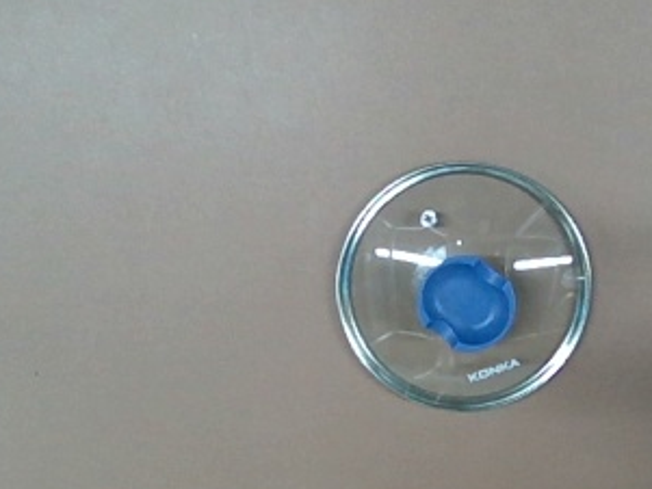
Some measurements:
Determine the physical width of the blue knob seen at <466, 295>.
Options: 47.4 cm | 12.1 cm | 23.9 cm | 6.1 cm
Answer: 6.1 cm
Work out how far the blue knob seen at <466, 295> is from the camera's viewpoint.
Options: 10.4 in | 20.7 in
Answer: 20.7 in
